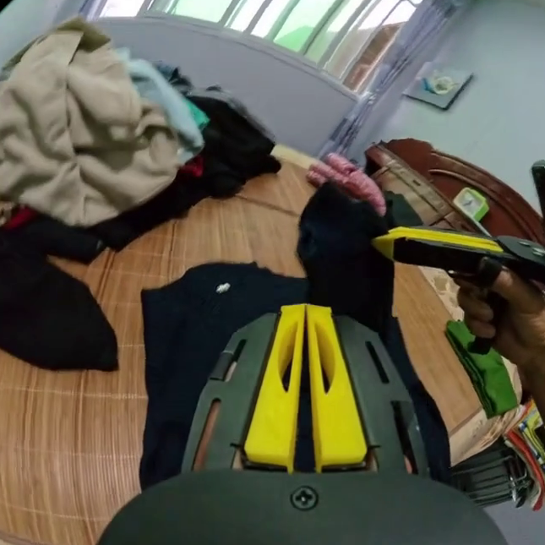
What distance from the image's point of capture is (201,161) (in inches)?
19.45

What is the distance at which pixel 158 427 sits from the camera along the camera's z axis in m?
0.185

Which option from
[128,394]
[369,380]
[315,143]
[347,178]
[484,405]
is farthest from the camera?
[315,143]

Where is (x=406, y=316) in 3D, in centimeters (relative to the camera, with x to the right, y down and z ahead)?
(36.4, 11.0, 57.2)

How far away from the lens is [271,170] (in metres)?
0.875

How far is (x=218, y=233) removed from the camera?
481 millimetres

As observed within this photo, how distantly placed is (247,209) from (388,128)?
1.884m

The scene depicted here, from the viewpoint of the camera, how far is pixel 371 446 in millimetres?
52

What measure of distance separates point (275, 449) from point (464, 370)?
75.1cm

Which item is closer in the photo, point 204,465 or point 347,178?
point 204,465

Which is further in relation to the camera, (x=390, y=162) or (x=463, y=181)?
(x=390, y=162)

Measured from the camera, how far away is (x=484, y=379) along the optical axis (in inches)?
17.93

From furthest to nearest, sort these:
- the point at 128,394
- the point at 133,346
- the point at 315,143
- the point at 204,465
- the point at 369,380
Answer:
the point at 315,143
the point at 133,346
the point at 128,394
the point at 369,380
the point at 204,465

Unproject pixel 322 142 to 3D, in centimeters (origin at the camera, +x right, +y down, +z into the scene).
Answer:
(40.7, -117.0, 195.8)

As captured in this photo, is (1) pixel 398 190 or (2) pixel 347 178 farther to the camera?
(1) pixel 398 190

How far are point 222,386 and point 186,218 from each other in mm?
459

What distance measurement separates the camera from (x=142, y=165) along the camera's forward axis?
34.6 cm

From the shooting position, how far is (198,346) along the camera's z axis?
10.71 inches

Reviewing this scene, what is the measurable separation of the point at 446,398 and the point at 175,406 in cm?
54.3

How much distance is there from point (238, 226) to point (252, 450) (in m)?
0.503

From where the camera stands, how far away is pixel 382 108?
5.664 ft

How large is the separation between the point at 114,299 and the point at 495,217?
4.902ft

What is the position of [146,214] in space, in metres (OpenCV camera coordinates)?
(-0.223, -0.108, 0.394)
